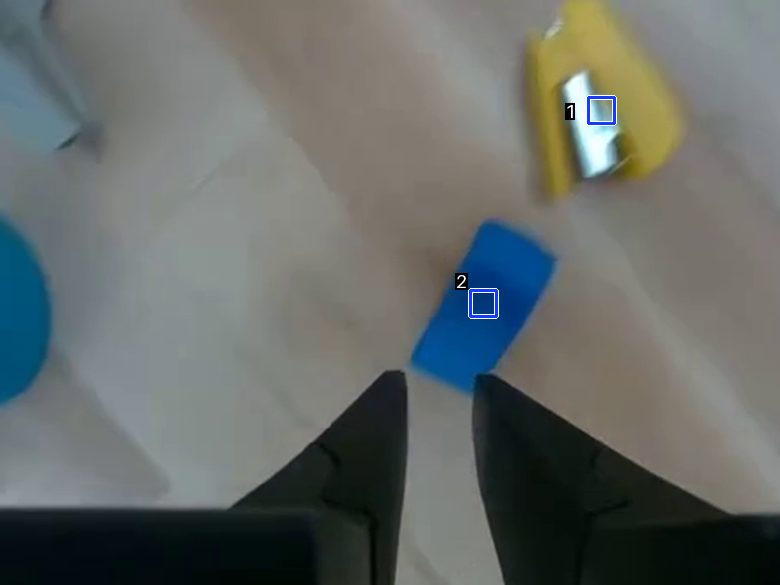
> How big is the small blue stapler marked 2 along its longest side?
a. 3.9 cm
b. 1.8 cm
a
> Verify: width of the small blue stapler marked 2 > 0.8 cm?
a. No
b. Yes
b
